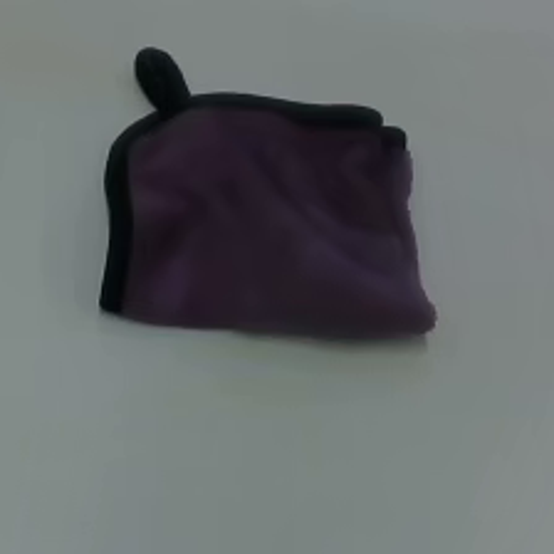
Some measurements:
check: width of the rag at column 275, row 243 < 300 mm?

yes

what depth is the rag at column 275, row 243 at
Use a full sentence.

The photo places the rag at column 275, row 243 at a depth of 577 mm.

